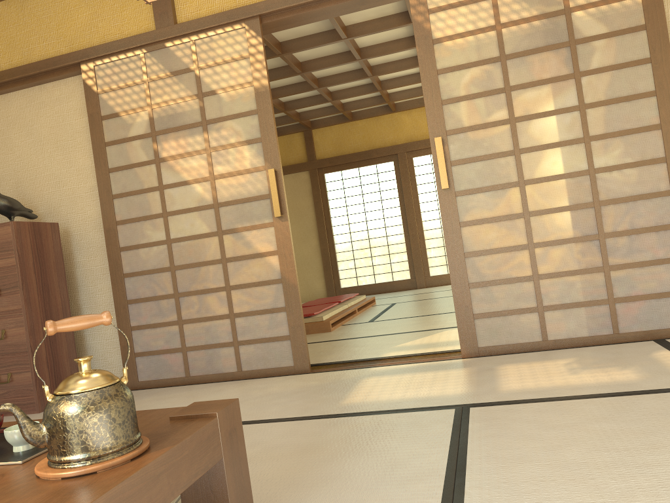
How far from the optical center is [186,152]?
12.5 ft

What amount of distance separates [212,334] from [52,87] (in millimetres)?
2143

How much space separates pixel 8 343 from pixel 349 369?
212 cm

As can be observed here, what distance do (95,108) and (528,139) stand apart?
111 inches

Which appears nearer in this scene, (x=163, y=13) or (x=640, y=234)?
(x=640, y=234)

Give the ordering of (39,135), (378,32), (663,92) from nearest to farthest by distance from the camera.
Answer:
(663,92), (39,135), (378,32)

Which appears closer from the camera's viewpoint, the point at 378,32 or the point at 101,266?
the point at 101,266

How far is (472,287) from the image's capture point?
11.1 ft

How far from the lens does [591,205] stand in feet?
10.5

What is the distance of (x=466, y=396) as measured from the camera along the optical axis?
2.53 meters

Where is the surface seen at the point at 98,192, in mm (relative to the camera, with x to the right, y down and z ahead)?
(-1615, -404, 3961)

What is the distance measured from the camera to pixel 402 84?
800 centimetres

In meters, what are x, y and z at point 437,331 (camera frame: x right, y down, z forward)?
(0.80, 0.62, 4.51)

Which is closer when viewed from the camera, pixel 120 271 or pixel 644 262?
pixel 644 262

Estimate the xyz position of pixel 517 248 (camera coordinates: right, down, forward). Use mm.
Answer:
(1039, -17, 3310)

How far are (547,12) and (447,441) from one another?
2475 millimetres

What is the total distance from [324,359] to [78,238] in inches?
76.8

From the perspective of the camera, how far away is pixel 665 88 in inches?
122

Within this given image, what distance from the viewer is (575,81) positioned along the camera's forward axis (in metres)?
3.21

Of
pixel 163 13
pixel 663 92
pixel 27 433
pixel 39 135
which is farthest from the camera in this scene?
pixel 39 135

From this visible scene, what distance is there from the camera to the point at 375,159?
9.56 meters

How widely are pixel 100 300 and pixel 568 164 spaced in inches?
126

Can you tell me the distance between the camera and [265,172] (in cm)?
367
